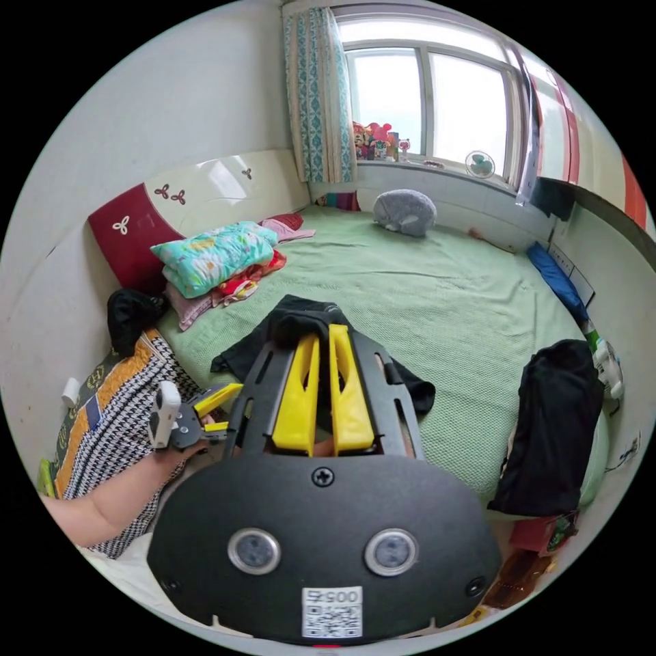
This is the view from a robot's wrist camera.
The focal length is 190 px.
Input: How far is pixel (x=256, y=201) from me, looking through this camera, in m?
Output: 1.126 m
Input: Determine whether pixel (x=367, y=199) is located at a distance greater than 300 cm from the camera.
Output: no
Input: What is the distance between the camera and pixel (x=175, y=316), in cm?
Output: 66.0 cm
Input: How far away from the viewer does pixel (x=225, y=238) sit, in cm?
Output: 71.3 cm
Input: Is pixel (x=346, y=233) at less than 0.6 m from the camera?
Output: no
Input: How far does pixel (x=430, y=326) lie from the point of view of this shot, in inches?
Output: 23.0 in
